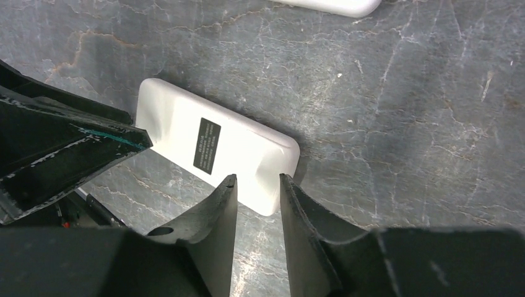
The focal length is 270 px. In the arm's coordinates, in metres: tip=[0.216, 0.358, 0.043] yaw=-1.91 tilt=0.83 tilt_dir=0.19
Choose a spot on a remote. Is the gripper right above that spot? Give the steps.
Remote: pixel (216, 145)
Spot straight below the gripper: (270, 173)
Gap right in the image ≈ -0.040 m
Gap up in the image ≈ 0.014 m
Image right, in the arm's axes = (cos(yaw), sin(yaw)) = (cos(-1.91), sin(-1.91)) = (-0.333, -0.943)
Image up, in the arm's axes = (-sin(yaw), cos(yaw)) = (0.943, -0.333)
Move = gap right × image right + gap up × image up = -0.040 × (-0.333, -0.943) + 0.014 × (0.943, -0.333) = (0.027, 0.033) m
Goal = tip + move = (0.216, 0.358) + (0.027, 0.033) = (0.243, 0.391) m
Distance to move = √(0.027² + 0.033²) = 0.043 m
Lined up (within 0.02 m)? 0.043 ≥ 0.02, so no
